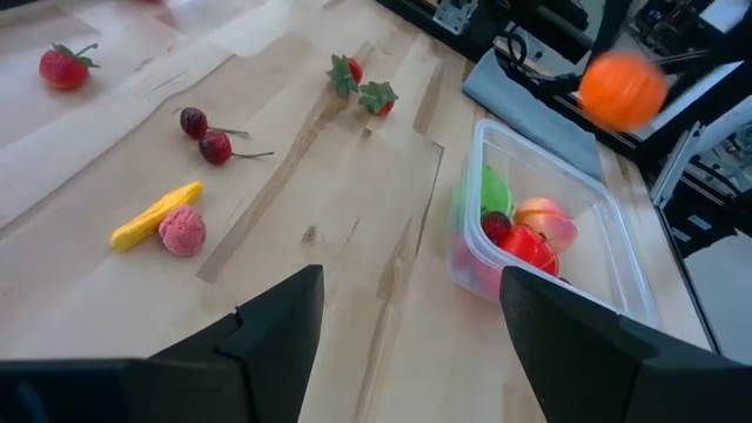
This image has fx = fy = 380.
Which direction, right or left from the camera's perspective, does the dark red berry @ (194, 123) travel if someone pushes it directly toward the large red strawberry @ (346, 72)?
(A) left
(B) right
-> B
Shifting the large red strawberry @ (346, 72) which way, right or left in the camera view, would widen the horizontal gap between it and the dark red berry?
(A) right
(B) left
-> A
